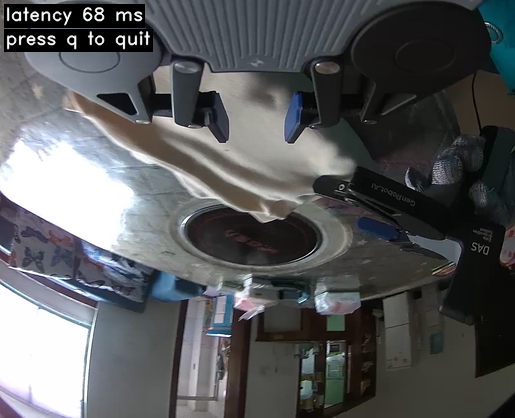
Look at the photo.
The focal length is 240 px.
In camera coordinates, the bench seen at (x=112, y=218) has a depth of 38.2 centimeters.
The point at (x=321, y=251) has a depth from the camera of 43.3 centimeters.
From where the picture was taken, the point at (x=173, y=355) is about 177.7 centimeters away.
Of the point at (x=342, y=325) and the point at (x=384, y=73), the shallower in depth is the point at (x=384, y=73).
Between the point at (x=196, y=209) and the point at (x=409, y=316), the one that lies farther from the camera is the point at (x=409, y=316).
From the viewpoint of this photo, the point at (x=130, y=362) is 150.3 centimeters away.
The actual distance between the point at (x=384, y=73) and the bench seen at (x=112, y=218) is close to 45.1 centimeters.
